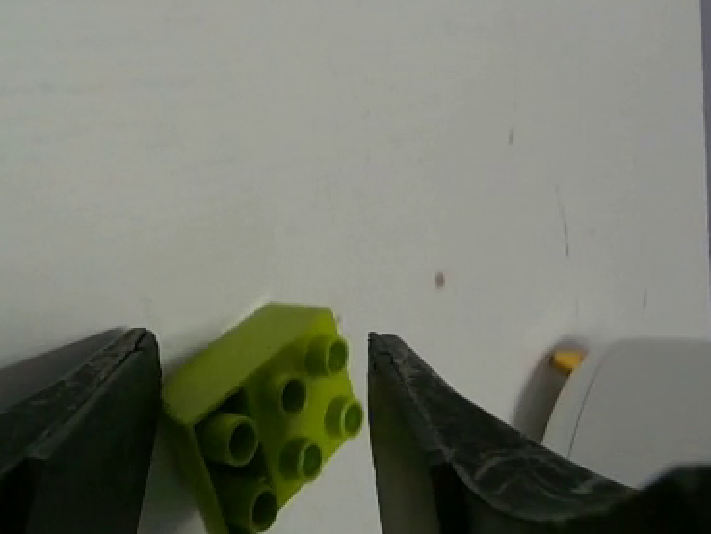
From this vantage point, how far off is the spot at pixel column 41, row 139?
=> Somewhere near 0.127 m.
From this vantage point, how far off is the spot at pixel column 6, row 191?
=> Somewhere near 0.123 m.
From this vantage point, how far off is the spot at pixel column 318, row 201?
=> Somewhere near 0.192 m.
From this vantage point, how far off is the spot at pixel column 66, row 72?
=> Somewhere near 0.131 m.
From this vantage point, how far off is the spot at pixel column 322, row 143?
=> Somewhere near 0.193 m.
From this vantage point, how far off is the spot at pixel column 553, row 400?
=> Somewhere near 0.328 m.
Tell me how far into the scene the spot at pixel column 51, row 230 sits, measured from the camera.
=> Around 0.130 m.
What is the direct line distance between the spot at pixel column 553, row 400 and the spot at pixel column 66, row 72?
=> approx 0.255 m
